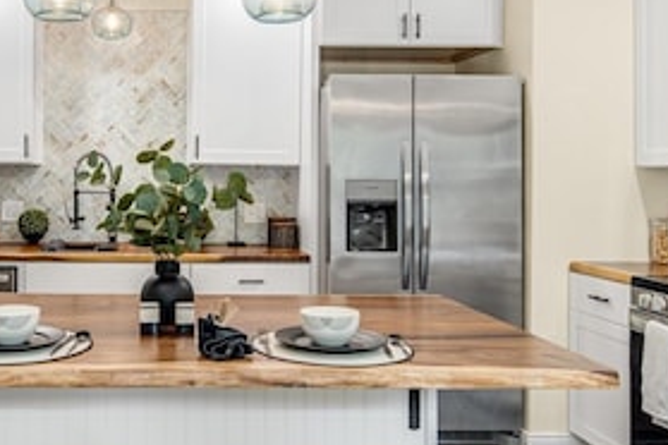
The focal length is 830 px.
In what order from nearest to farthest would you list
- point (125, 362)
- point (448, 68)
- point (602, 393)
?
point (125, 362), point (602, 393), point (448, 68)

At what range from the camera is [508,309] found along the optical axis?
13.6 ft

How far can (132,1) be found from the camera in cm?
460

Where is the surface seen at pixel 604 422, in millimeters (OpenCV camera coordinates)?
(1130, 861, 3897)

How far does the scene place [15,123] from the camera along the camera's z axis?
419cm

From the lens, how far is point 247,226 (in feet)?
15.6

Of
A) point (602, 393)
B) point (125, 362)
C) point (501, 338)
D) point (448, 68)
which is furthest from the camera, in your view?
point (448, 68)

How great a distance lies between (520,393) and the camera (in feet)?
13.7

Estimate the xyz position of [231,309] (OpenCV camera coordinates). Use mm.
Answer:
(-280, 235, 2225)

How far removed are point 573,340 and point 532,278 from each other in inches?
13.3

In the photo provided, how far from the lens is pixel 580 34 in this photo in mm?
4141

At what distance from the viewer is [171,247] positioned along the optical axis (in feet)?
6.49

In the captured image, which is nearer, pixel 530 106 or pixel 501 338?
pixel 501 338

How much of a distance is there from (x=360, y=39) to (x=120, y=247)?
5.41ft

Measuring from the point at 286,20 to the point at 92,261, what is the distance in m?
1.94

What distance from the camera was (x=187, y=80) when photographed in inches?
178

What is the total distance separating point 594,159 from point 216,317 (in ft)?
8.52

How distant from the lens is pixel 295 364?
1.73 meters

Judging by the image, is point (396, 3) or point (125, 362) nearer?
point (125, 362)

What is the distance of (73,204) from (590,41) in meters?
2.76

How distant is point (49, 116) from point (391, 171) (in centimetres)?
195

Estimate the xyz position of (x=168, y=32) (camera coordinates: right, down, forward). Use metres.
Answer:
(-0.94, -1.09, 4.63)

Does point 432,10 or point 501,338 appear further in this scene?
point 432,10
